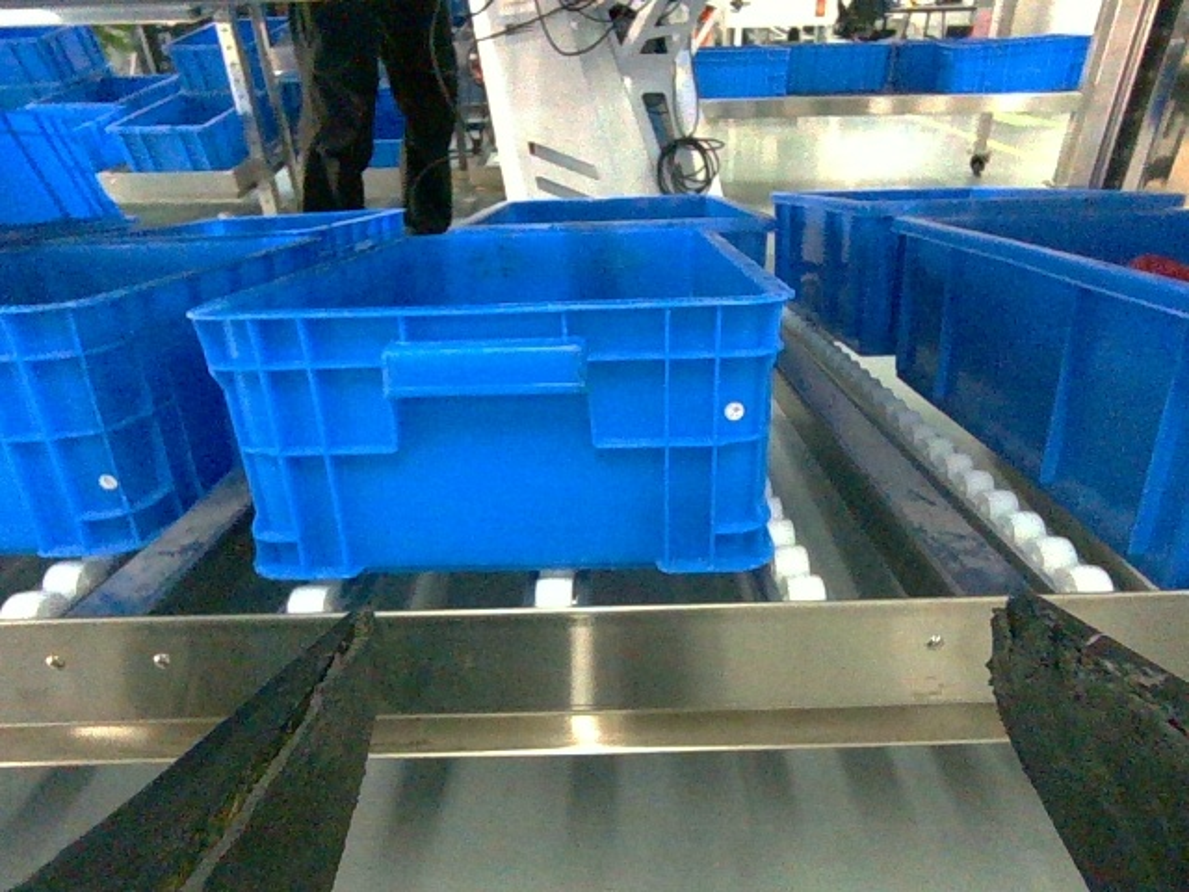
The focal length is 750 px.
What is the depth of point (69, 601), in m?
0.46
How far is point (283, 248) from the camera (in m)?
0.71
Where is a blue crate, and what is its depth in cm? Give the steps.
Position in the image: (534, 398)
Endpoints: (230, 405), (769, 397)
Span in pixels = √((769 − 230)² + (405 − 397)²) = 539 px
Actual span ≈ 29.5 cm
Depth = focal length × actual span ÷ span in pixels = 750 × 29.5 ÷ 539 = 41.0 cm
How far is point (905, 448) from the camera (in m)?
0.69
